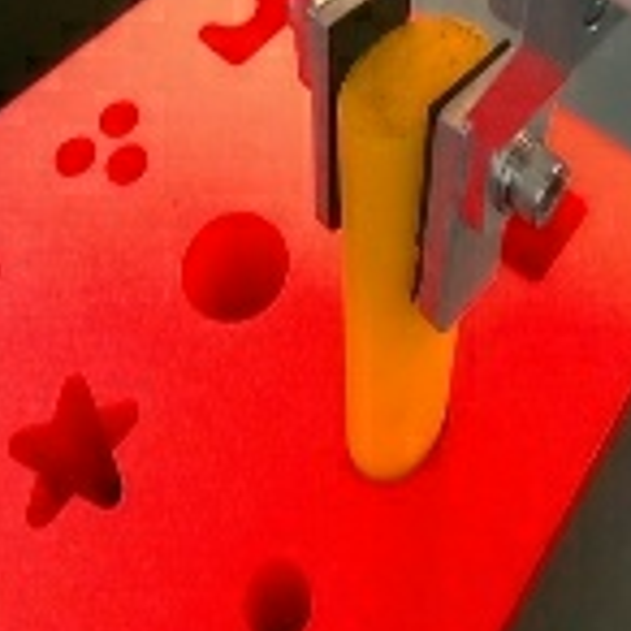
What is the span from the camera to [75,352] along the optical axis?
0.21 meters

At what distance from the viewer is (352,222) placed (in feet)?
0.45

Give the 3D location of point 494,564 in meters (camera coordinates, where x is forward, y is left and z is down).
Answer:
(0.173, -0.047, 0.049)

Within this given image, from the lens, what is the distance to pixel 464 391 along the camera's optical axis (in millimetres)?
198

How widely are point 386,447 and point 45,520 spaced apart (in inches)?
3.89

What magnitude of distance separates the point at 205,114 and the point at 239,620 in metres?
0.15

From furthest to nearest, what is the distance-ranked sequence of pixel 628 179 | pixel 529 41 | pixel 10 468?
pixel 628 179 → pixel 10 468 → pixel 529 41

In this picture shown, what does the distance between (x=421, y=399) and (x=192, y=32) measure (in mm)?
171

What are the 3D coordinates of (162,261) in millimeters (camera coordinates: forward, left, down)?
(227, 50, -13)

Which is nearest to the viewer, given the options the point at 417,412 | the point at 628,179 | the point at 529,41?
the point at 529,41

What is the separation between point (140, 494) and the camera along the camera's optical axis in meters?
0.19

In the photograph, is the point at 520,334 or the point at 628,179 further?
the point at 628,179

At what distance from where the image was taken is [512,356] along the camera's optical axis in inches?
7.98

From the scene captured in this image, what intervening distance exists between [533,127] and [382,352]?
56mm

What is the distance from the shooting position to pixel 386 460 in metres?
0.18

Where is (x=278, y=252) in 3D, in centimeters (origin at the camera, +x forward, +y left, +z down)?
(23.5, 1.2, -1.6)

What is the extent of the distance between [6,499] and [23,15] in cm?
20.2

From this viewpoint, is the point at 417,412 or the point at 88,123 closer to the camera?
the point at 417,412

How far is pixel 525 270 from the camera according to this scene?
9.94 inches

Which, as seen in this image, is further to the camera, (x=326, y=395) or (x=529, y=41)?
(x=326, y=395)

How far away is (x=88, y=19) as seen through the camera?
1.151 ft

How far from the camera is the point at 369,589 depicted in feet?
0.56

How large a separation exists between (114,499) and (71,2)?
20.4cm
